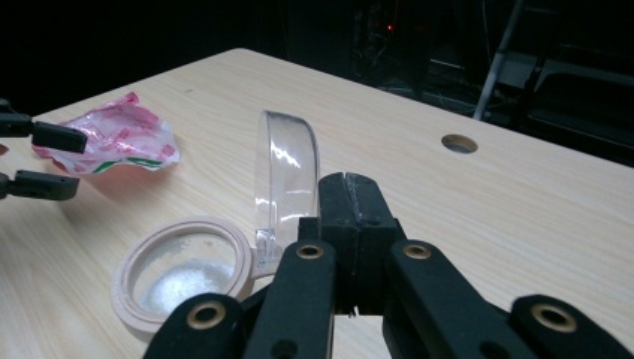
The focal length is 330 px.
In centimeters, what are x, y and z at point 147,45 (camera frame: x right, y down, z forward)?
(-63.8, -50.2, 121.6)

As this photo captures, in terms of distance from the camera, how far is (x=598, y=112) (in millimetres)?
938

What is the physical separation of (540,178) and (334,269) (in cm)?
43.3

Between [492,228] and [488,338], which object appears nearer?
[488,338]

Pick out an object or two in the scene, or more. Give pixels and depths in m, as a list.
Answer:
- lid [289,180]: 0.113 m

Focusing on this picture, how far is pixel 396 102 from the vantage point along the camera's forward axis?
554 millimetres

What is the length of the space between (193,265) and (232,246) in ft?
0.108

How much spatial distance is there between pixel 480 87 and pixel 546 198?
172.8 cm

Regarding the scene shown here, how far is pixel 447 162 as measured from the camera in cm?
42.4

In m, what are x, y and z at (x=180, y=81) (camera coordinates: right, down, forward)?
(-0.256, -0.182, 0.606)

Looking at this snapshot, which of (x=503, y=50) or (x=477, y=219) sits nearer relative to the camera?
(x=477, y=219)

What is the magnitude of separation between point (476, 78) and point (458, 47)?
22.3 centimetres

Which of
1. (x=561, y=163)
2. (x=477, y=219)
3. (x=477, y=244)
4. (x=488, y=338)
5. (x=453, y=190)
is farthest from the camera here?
(x=561, y=163)

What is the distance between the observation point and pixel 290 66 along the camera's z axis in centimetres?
66.9

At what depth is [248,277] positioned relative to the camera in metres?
0.187

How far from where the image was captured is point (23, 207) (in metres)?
0.351

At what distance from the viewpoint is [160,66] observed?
4.219 feet

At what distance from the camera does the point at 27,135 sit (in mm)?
295
